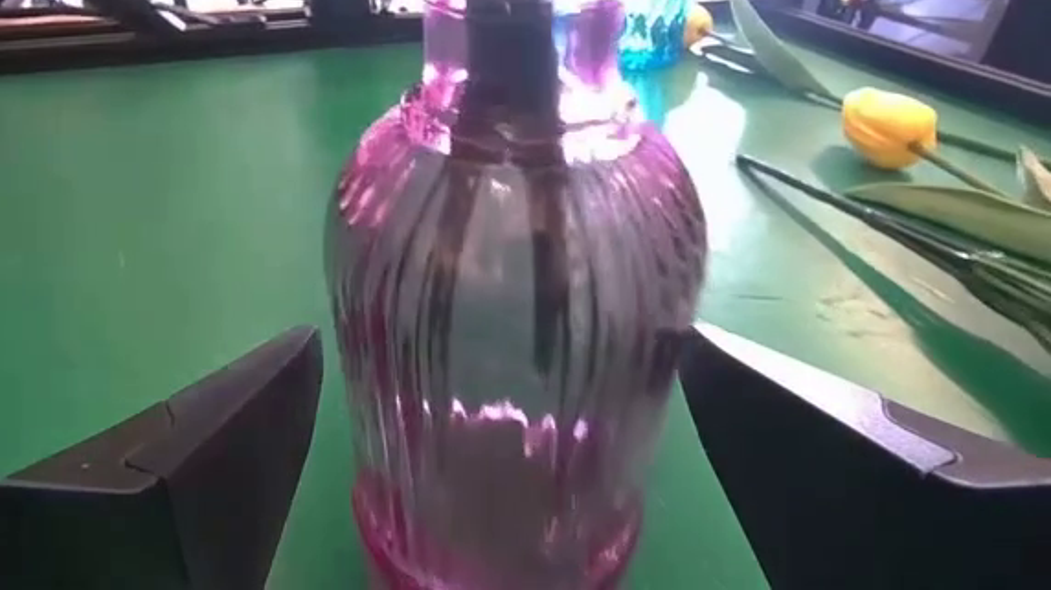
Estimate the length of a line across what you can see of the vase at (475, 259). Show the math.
Real span ≈ 6.3 cm
Opposite edges: (324, 259), (706, 259)
Span in pixels = 706 - 324 = 382 px
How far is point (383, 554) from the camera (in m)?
0.125
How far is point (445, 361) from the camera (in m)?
0.089
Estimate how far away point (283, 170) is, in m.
0.301
